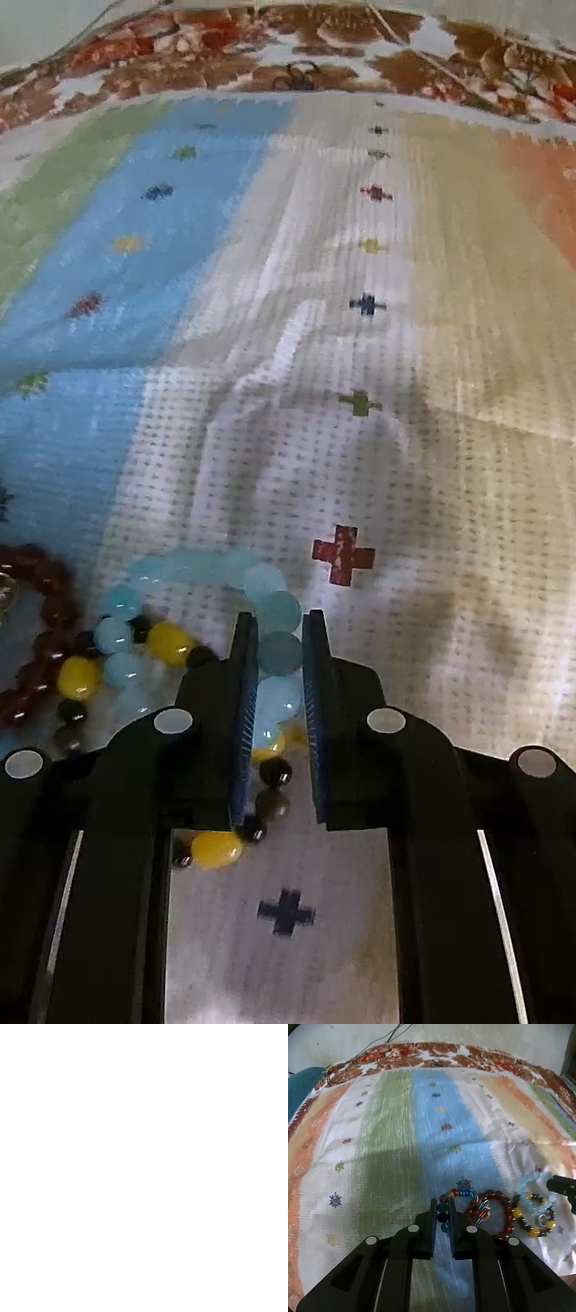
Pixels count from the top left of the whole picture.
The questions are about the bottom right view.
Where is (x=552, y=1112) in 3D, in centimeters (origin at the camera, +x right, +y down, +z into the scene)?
(46.8, -22.8, 34.5)

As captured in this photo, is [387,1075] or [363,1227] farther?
[387,1075]

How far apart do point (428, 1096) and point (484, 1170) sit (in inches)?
8.54

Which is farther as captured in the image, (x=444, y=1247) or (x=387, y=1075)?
(x=387, y=1075)

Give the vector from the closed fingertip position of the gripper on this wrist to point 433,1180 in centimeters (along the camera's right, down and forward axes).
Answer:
(-0.8, -2.1, 5.1)

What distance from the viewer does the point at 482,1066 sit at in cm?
46.8

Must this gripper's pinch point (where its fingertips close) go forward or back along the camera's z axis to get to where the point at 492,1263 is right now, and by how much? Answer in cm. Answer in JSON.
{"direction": "back", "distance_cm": 8.2}

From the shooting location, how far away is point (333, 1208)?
0.150 meters

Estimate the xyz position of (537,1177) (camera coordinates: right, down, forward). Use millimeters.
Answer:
(174, 15, 177)

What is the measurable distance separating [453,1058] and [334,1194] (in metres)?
0.668

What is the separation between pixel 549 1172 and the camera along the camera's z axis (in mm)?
183

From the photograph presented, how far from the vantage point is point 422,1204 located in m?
0.165

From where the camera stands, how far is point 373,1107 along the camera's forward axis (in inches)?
10.48

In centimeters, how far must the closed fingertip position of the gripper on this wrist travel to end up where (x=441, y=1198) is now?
3.8

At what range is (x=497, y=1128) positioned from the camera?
236 mm

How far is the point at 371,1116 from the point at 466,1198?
241mm

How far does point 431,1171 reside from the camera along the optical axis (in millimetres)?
187

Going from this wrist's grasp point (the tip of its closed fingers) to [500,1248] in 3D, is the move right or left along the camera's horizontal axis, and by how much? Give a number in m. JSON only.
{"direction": "right", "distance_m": 0.030}

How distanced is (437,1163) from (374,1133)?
0.430 feet

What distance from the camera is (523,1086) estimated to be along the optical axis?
0.408 metres

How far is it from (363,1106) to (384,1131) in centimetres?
11.6

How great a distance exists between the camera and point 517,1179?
7.07 inches

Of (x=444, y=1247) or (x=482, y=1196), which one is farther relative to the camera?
(x=482, y=1196)

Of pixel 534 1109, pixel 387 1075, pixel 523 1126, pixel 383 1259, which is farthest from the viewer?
pixel 387 1075

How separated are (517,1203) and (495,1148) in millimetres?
97

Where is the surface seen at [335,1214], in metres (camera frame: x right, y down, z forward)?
(-0.136, 0.063, 0.146)

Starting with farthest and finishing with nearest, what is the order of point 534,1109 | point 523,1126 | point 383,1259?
point 534,1109 > point 523,1126 > point 383,1259
